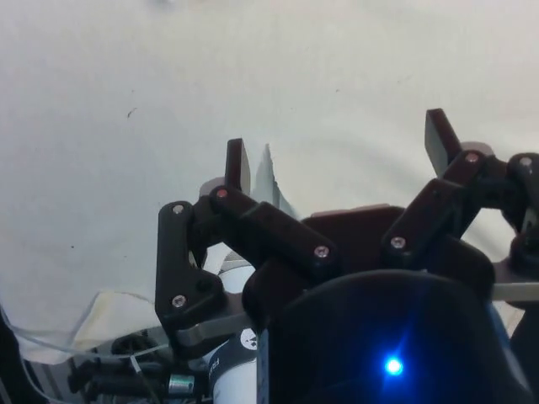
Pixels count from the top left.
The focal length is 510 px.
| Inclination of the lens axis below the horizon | 53° |
